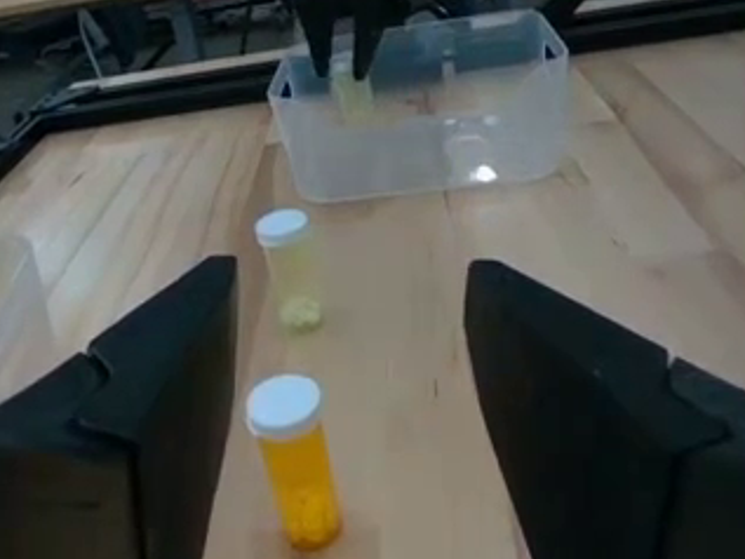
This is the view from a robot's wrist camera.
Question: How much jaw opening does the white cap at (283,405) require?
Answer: 1.0 inches

